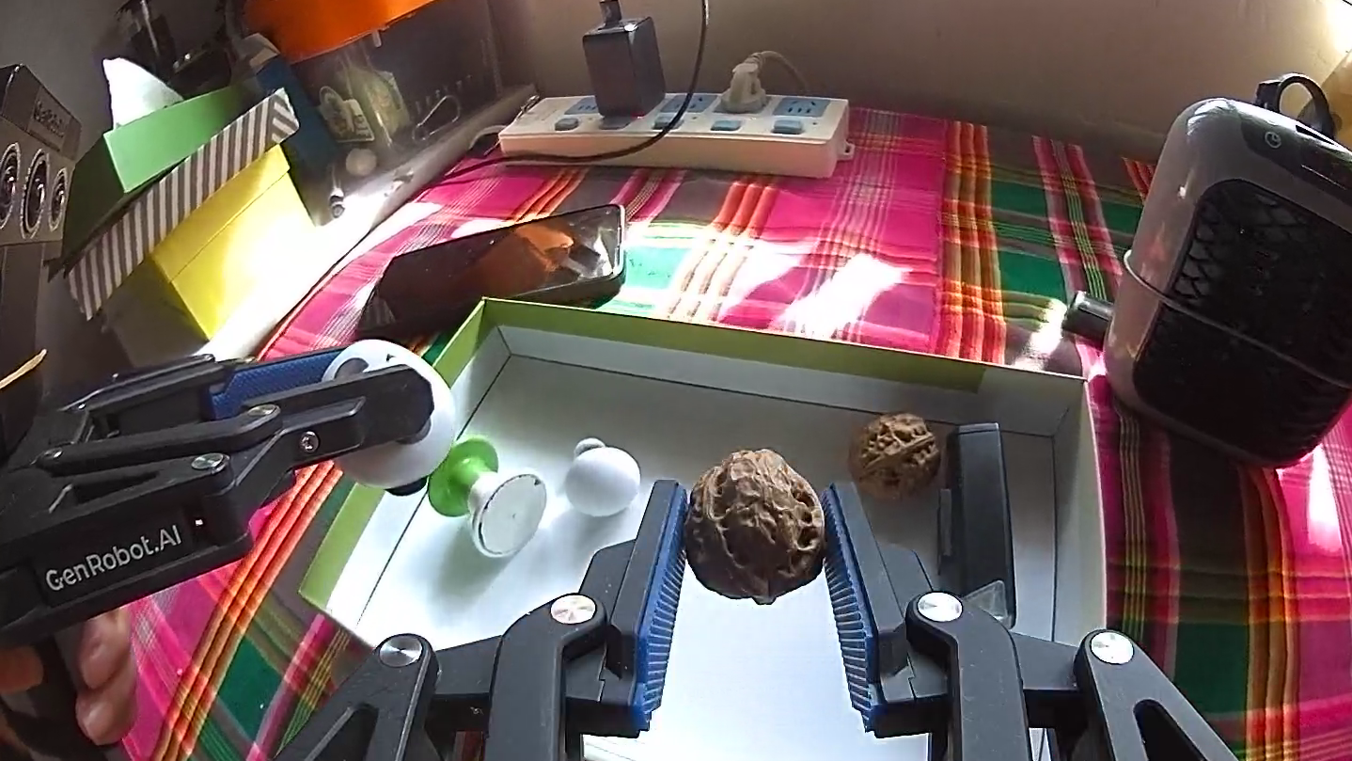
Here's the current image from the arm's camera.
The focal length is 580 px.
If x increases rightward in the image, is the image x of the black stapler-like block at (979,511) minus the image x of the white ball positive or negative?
positive
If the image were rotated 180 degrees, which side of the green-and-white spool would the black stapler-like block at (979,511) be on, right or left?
left
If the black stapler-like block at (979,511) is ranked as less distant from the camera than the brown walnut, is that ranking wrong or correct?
wrong
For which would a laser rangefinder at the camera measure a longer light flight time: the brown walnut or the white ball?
the white ball
